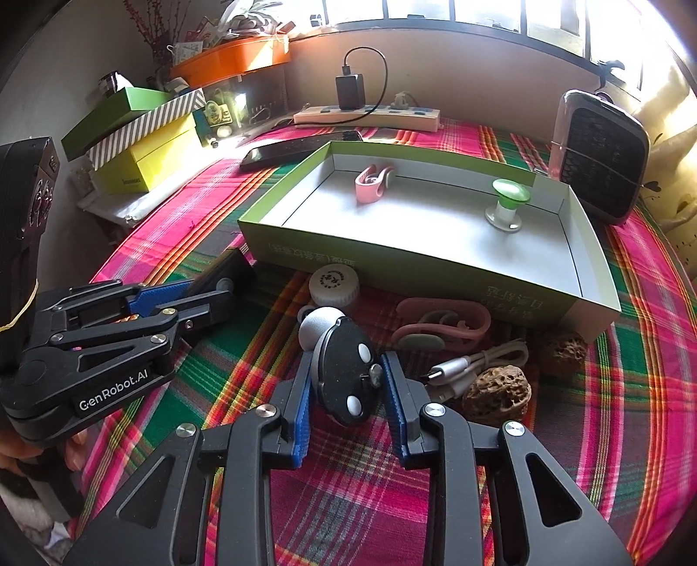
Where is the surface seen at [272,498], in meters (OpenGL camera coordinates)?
(-0.033, -0.091, -0.090)

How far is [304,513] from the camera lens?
0.277 ft

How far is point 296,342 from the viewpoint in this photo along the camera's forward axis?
5.54 inches

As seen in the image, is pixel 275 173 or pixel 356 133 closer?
pixel 275 173

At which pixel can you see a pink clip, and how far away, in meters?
[370, 183], 0.202 meters

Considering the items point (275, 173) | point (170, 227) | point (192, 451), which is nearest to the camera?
point (192, 451)

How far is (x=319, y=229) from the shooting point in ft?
0.651

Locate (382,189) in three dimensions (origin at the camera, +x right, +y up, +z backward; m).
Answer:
(0.031, 0.088, -0.215)

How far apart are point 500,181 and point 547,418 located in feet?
0.557

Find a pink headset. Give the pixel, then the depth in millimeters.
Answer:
(440, 325), 118 millimeters

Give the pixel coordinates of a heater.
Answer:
[597, 161]

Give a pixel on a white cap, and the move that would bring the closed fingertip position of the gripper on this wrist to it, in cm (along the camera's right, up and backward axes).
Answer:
(334,285), offset (-0.7, 4.0, -0.9)

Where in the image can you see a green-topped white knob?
(507,205)

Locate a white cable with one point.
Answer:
[475, 362]

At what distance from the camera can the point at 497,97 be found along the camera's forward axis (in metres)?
0.347

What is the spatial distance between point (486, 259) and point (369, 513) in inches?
6.47

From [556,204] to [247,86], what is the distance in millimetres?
569

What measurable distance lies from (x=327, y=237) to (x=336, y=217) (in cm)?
7.6

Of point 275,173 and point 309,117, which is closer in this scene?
point 275,173

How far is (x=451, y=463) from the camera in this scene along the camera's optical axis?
0.178 feet

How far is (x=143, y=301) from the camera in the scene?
12.5 cm

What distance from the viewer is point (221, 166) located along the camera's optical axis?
1.082 feet

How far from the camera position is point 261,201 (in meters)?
0.173
